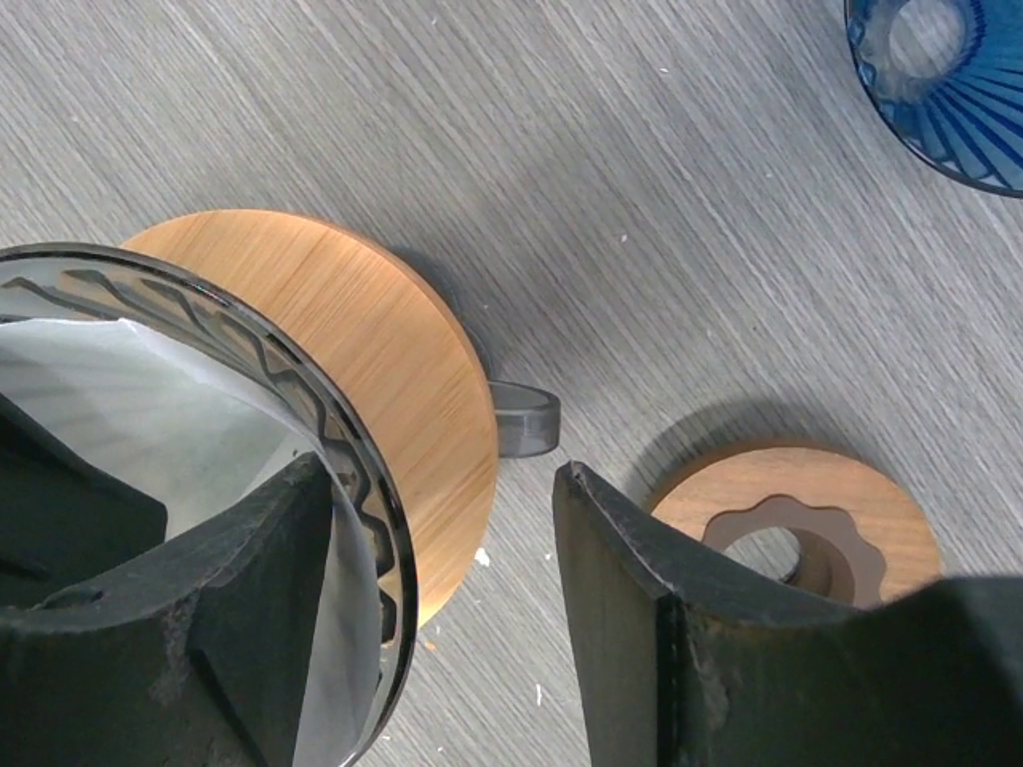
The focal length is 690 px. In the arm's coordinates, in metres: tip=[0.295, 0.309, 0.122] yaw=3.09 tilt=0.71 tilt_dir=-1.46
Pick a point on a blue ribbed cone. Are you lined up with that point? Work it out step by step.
Blue ribbed cone: pixel (1020, 115)
Going straight down, the gripper lands at: (449, 458)
Gap right in the image ≈ 0.141 m
Gap up in the image ≈ 0.082 m
Image right, in the arm's axes = (cos(yaw), sin(yaw)) = (cos(3.09), sin(3.09)) = (-0.999, 0.052)
Image up, in the arm's axes = (-sin(yaw), cos(yaw)) = (-0.052, -0.999)
Move = gap right × image right + gap up × image up = 0.141 × (-0.999, 0.052) + 0.082 × (-0.052, -0.999) = (-0.145, -0.075) m
Target = tip + move = (0.295, 0.309) + (-0.145, -0.075) = (0.150, 0.234) m
Length of the move = √((-0.145)² + (-0.075)²) = 0.163 m
Lined up (within 0.02 m)? 0.163 ≥ 0.02, so no
